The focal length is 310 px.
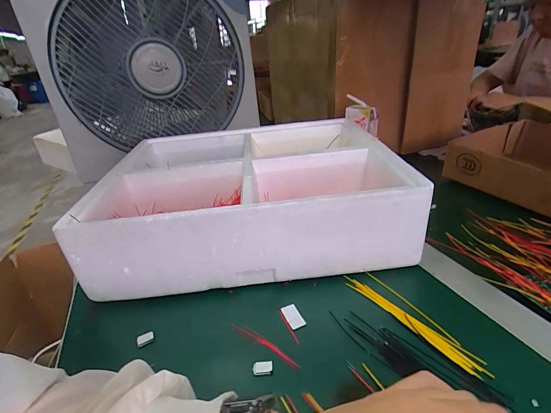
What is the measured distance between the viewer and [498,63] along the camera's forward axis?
3.801 feet

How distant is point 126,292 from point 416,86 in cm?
66.2

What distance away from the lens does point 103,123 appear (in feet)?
1.854

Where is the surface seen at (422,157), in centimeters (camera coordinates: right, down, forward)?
(34.2, -11.5, 72.8)

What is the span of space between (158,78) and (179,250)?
35.7cm

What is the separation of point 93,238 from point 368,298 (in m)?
0.296

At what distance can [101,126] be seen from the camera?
56.6 centimetres

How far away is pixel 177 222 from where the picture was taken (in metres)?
0.314

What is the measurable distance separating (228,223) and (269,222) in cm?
4.2

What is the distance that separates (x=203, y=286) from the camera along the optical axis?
1.174 feet

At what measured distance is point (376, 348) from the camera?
0.935ft

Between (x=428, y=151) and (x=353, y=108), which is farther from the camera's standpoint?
(x=428, y=151)

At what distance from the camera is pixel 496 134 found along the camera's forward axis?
63.1cm

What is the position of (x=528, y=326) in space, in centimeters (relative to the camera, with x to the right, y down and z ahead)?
(23.7, 11.2, 29.2)

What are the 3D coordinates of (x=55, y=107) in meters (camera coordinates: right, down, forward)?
(-0.381, -0.171, 0.542)

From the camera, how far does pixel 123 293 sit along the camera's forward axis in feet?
1.153

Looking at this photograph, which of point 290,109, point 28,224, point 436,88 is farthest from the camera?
point 28,224

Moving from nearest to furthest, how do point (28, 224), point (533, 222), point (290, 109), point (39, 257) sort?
point (533, 222), point (39, 257), point (290, 109), point (28, 224)

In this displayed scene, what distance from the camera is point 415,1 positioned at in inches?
24.47

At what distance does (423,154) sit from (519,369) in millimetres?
569

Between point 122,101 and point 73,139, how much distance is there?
115 mm

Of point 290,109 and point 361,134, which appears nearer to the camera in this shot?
point 361,134

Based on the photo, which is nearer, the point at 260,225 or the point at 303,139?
the point at 260,225
